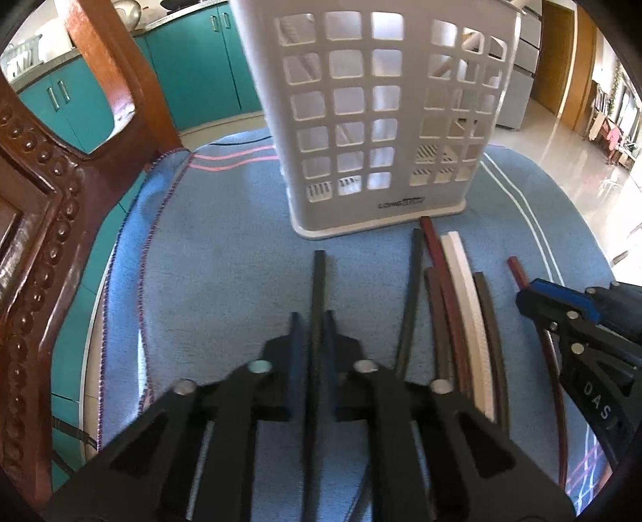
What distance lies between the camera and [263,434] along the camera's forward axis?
97mm

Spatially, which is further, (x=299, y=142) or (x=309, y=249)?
(x=309, y=249)

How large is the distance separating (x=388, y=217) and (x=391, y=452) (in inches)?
5.63

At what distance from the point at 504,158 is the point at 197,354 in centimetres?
31.9

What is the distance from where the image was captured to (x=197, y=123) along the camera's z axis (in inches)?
47.72

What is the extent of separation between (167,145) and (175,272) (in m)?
0.11

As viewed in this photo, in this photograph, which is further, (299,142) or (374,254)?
(374,254)

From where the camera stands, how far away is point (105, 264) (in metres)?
0.68

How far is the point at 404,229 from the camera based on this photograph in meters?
0.16

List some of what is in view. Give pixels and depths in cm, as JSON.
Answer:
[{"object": "blue cloth", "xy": [225, 249], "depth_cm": 16.0}, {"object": "black chopstick", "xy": [318, 281], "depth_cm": 14.1}, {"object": "upright white perforated basket", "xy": [381, 120], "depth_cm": 10.0}]

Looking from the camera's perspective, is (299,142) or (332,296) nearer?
(299,142)

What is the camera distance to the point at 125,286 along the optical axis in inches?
5.09

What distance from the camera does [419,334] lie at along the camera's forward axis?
119mm

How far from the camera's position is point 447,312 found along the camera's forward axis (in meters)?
0.12

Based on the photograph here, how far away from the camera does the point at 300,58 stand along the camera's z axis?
0.07 m

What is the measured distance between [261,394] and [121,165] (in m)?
0.16

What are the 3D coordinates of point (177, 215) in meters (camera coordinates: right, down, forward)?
(-0.100, -0.032, 0.164)

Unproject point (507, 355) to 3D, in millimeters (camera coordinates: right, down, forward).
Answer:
(113, 56, 99)
